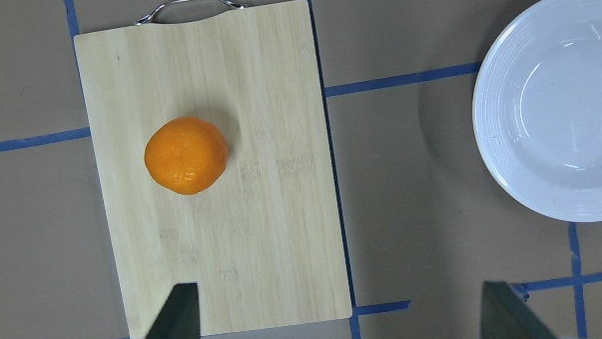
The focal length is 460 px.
(1) Tell me the horizontal and vertical moves to align the end effector with the white round plate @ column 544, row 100.
Solution: right 23.3 centimeters / up 5.0 centimeters
(2) I need to know whether the orange is less than 20 centimeters from the hand's fingertips.
Solution: nope
(3) teleop check: sideways distance from claw to the bamboo cutting board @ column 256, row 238?
Solution: left 6.2 centimeters
(4) How far away along the pointing direction is the white round plate from the gripper fingertips?
Solution: 31.8 centimeters
(5) Along the approach direction, how far must the gripper still advance to reach the bamboo cutting board?
Solution: 31.9 centimeters
